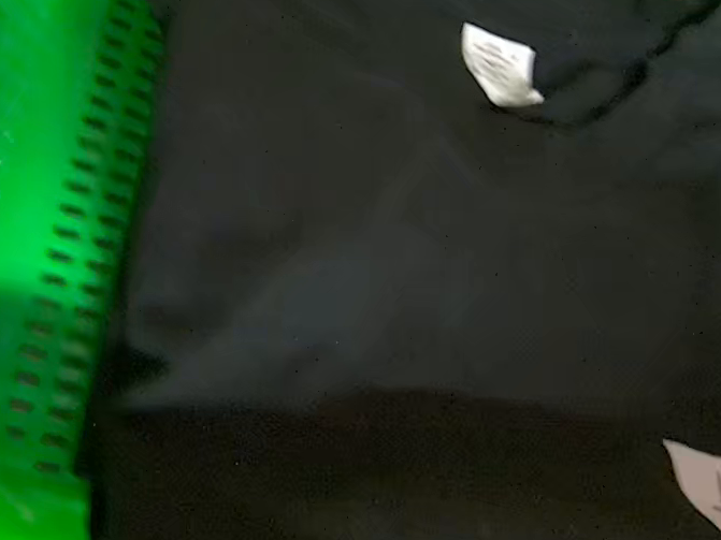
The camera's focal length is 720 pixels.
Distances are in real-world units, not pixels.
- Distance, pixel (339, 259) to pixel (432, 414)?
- 5.6 centimetres.
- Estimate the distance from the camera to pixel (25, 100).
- 18.1 centimetres.
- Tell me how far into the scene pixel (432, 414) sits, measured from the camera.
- 24.3 centimetres.
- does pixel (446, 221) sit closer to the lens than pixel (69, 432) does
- Nope.
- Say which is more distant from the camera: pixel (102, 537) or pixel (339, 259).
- Pixel (339, 259).
